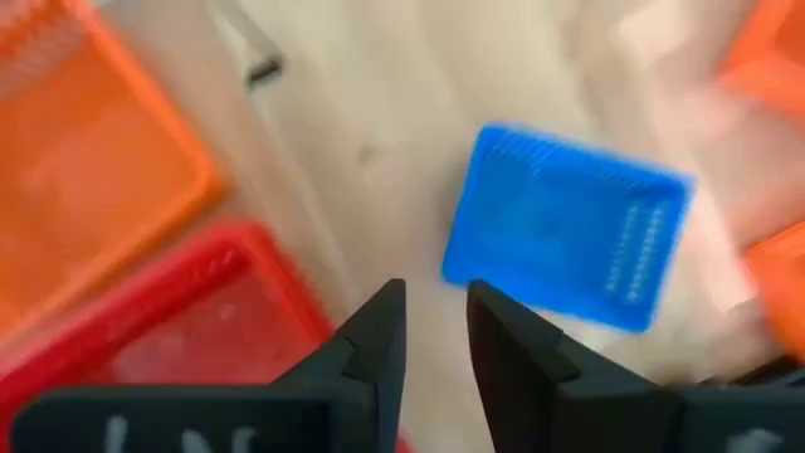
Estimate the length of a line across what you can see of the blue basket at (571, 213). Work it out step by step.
Actual size ≈ 11.9 cm
Opposite edges: (544, 307), (589, 147)
Size in pixels = √((589 − 544)² + (307 − 147)²) = 166 px
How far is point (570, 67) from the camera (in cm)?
32.8
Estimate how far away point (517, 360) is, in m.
0.076
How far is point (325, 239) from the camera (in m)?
0.336
